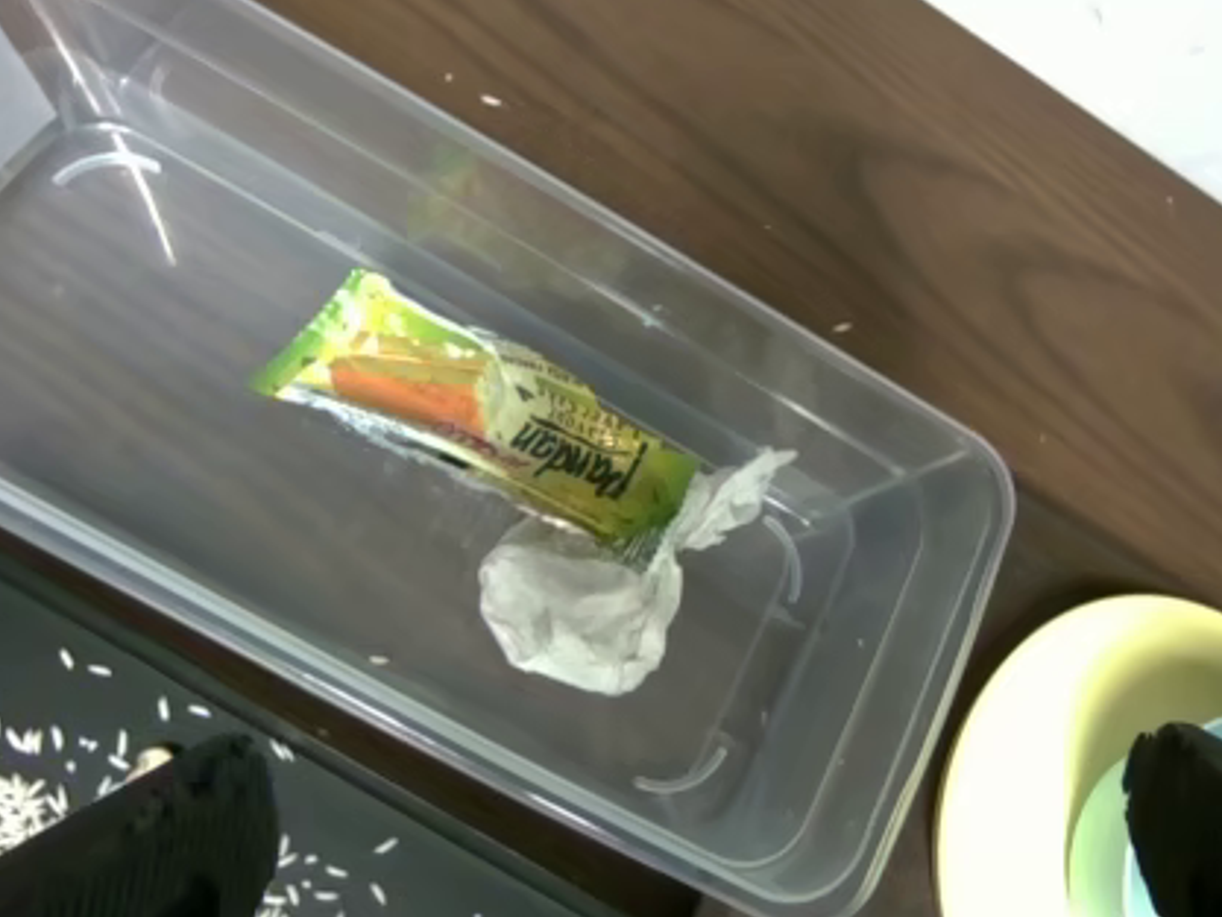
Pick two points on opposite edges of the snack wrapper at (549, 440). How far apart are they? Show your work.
Real span: about 13.6 cm
Opposite edges: (305, 326), (682, 502)
Span in the image = sqrt((682 - 305)^2 + (502 - 326)^2) = 416 px
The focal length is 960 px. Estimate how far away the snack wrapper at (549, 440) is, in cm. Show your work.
Distance = focal length * real span / span in the image = 960 * 13.6 / 416 = 31.4 cm
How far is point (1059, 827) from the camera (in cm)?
33.2
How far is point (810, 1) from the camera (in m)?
0.421
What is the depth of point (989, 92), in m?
0.434
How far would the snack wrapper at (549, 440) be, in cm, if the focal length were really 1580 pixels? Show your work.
Distance = focal length * real span / span in the image = 1580 * 13.6 / 416 = 51.7 cm
